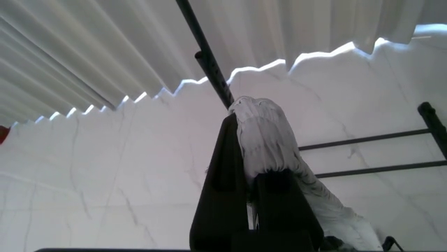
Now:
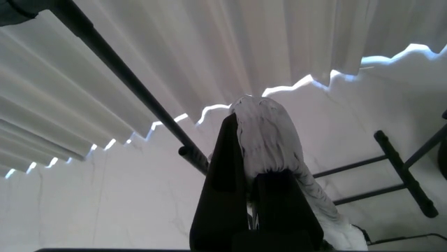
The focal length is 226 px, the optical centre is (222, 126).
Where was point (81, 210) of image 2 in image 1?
[107, 153]
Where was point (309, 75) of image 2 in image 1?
[351, 43]
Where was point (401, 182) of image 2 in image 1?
[442, 158]
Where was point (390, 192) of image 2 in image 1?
[427, 168]
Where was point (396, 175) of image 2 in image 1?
[438, 150]
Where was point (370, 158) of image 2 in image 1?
[409, 130]
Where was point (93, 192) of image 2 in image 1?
[120, 138]
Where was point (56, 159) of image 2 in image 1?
[92, 106]
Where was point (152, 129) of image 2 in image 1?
[180, 86]
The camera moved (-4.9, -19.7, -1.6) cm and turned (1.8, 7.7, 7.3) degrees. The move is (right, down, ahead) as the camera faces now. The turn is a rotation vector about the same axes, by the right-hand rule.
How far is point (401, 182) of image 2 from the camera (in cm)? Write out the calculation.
In image 1: (442, 158)
Lens distortion: small
With the camera's turn undone = (442, 158) rotated by (-1.8, -7.7, -7.3) degrees = (392, 138)
Shift in y = 138 - 182 = -44 px
Pixels from centre = 138 - 126 = 12 px
Depth = (focal length * move down - pixels from centre * move ahead) / shift = (226 * (-19.7) - 12 * (-1.6)) / (-44) = (-4452.2 - (-19.2)) / (-44) = -4433 / (-44) = 100.8 cm
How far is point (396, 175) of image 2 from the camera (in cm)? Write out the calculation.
In image 1: (438, 150)
Lens distortion: small
With the camera's turn undone = (438, 150) rotated by (-1.8, -7.7, -7.3) degrees = (388, 131)
Shift in y = 131 - 175 = -44 px
Pixels from centre = 131 - 126 = 5 px
Depth = (focal length * move down - pixels from centre * move ahead) / shift = (226 * (-19.7) - 5 * (-1.6)) / (-44) = (-4452.2 - (-8)) / (-44) = -4444.2 / (-44) = 101.0 cm
